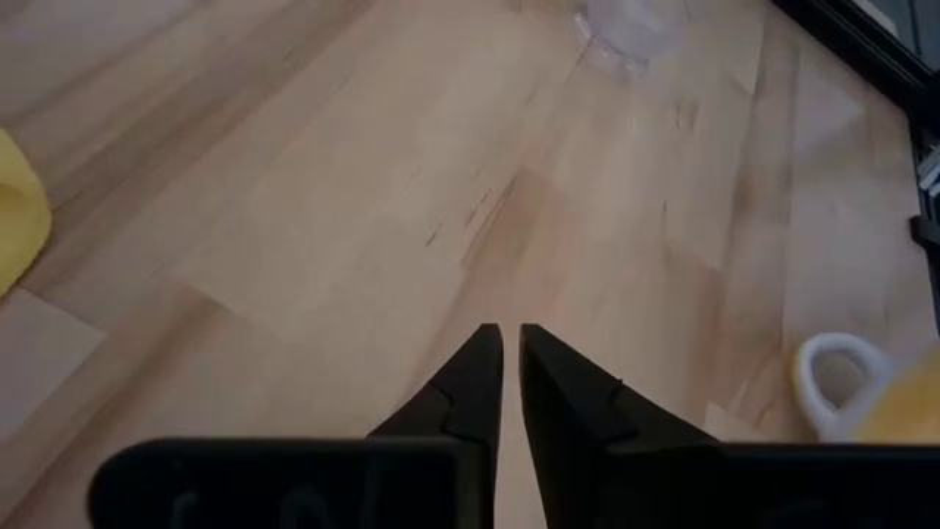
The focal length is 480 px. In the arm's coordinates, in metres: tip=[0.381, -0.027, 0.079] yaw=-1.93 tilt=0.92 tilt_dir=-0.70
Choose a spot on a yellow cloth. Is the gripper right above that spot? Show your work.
Yellow cloth: pixel (24, 206)
Spot straight below the gripper: (411, 419)
Gap right in the picture ≈ -0.129 m
Gap up in the picture ≈ 0.049 m
Picture right, in the arm's axes = (cos(yaw), sin(yaw)) = (cos(-1.93), sin(-1.93)) = (-0.352, -0.936)
Picture up, in the arm's axes = (-sin(yaw), cos(yaw)) = (0.936, -0.352)
Move = gap right · picture right + gap up · picture up = -0.129 · (-0.352, -0.936) + 0.049 · (0.936, -0.352) = (0.091, 0.103) m
New position = tip + move = (0.381, -0.027) + (0.091, 0.103) = (0.472, 0.076) m
Length of the move = √(0.091² + 0.103²) = 0.137 m
Lined up (within 0.02 m)? 0.137 ≥ 0.02, so no
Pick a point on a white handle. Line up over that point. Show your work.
White handle: pixel (843, 344)
Spot straight below the gripper: (411, 419)
Gap right in the picture ≈ 0.270 m
Gap up in the picture ≈ 0.064 m
Picture right, in the arm's axes = (cos(yaw), sin(yaw)) = (cos(-1.93), sin(-1.93)) = (-0.352, -0.936)
Picture up, in the arm's axes = (-sin(yaw), cos(yaw)) = (0.936, -0.352)
Move = gap right · picture right + gap up · picture up = 0.270 · (-0.352, -0.936) + 0.064 · (0.936, -0.352) = (-0.035, -0.275) m
New position = tip + move = (0.381, -0.027) + (-0.035, -0.275) = (0.346, -0.302) m
Length of the move = √((-0.035)² + (-0.275)²) = 0.277 m
Lined up already (within 0.02 m)? 0.277 ≥ 0.02, so no
